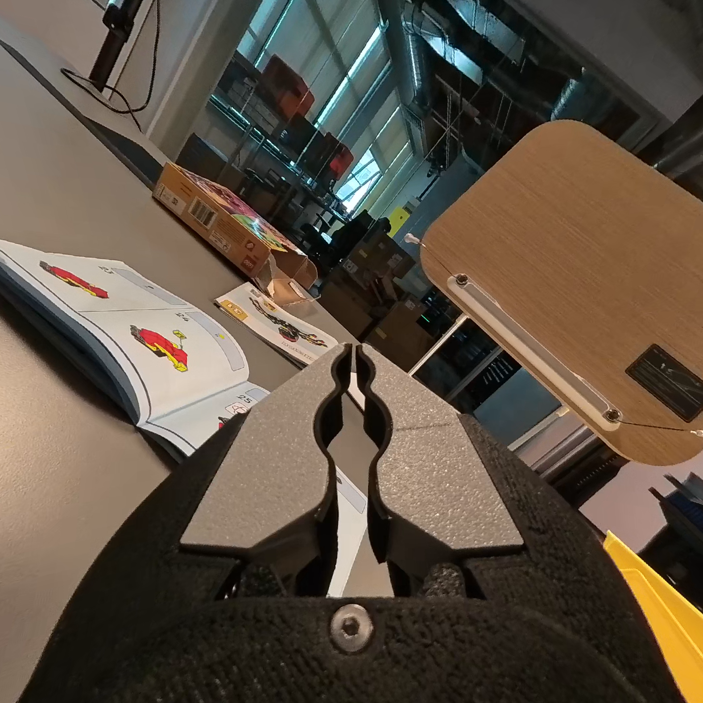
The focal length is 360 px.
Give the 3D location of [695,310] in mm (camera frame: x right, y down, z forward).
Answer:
(330, -37, 348)

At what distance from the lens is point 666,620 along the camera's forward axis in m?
0.180

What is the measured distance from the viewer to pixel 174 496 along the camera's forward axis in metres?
0.072

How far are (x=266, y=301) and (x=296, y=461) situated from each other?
369mm

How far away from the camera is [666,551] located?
1984 mm

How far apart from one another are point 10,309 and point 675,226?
1.764 feet

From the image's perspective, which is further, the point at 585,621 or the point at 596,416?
the point at 596,416

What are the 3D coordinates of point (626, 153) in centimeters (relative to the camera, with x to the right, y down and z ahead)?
(28.8, -20.5, 39.5)

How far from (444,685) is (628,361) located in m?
0.401

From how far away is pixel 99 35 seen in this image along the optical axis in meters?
2.656

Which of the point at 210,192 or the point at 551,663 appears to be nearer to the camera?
the point at 551,663

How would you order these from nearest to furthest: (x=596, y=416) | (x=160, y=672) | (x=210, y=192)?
1. (x=160, y=672)
2. (x=596, y=416)
3. (x=210, y=192)

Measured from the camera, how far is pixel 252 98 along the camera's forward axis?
3.250 metres

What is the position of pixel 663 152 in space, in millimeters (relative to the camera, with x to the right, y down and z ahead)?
(2189, -1375, 2640)

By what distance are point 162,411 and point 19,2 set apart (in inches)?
134.81

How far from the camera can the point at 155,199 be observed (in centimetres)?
45.0

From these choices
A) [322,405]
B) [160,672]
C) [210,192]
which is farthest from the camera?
[210,192]

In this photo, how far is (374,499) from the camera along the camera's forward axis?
0.237ft

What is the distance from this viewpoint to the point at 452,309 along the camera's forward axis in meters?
4.887

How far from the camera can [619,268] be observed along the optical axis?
0.370 meters

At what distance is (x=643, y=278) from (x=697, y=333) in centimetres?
7.1

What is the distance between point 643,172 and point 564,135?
90mm
